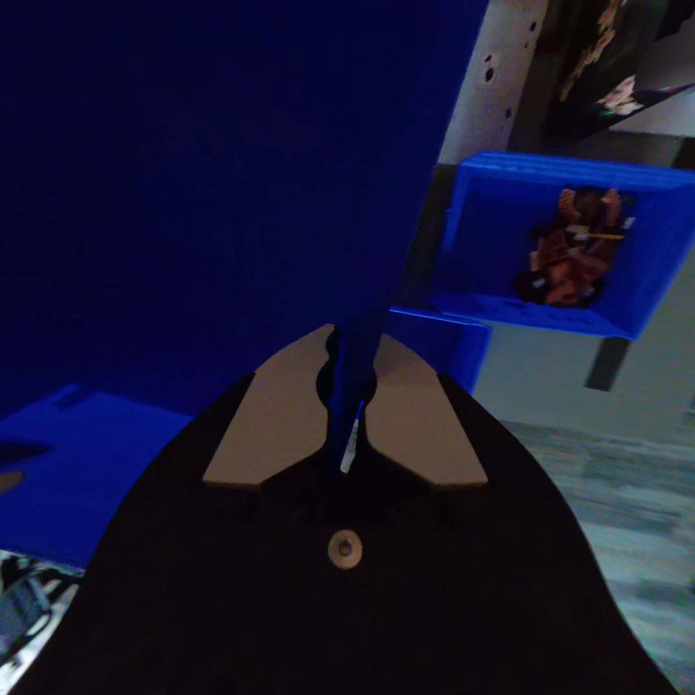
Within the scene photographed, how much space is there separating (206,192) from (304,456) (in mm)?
180

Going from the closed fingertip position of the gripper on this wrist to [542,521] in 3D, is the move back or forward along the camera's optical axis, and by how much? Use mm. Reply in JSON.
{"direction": "back", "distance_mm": 86}

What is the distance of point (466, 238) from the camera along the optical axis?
19.45 inches

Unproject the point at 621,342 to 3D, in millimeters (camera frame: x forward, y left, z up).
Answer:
(524, -493, 9)

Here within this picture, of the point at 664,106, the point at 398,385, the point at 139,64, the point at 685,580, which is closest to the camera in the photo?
the point at 398,385

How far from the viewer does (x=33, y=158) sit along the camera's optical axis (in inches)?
6.76

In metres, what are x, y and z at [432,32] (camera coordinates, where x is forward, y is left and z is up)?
(0.143, -0.041, 0.154)

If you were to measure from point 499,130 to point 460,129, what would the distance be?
0.188 ft

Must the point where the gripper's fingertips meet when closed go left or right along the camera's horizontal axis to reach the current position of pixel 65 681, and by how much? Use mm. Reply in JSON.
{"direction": "left", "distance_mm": 35}

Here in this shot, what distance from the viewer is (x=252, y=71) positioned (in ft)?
0.52

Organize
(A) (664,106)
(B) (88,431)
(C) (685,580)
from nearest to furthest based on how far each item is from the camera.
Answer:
(B) (88,431) < (A) (664,106) < (C) (685,580)

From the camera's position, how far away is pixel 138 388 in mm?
222

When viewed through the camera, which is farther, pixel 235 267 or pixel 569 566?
pixel 235 267

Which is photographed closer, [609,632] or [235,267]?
[609,632]

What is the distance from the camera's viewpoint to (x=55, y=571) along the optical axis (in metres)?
2.25

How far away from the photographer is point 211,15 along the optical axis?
0.15 m

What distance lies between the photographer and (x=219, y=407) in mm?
82

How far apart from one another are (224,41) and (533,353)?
0.60 metres

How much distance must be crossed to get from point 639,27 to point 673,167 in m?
0.26

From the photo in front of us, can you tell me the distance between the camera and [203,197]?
0.18 meters

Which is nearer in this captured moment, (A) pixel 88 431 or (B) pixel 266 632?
(B) pixel 266 632

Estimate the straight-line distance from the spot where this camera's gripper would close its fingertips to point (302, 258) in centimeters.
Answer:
6.9

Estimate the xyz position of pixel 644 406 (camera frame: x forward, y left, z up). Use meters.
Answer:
(0.559, -0.569, -0.113)

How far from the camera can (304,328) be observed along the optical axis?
0.20 meters

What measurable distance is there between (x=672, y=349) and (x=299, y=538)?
0.75 metres

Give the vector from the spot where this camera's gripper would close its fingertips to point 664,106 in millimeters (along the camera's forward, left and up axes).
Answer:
(263, -443, 326)

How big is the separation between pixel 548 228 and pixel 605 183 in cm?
8.1
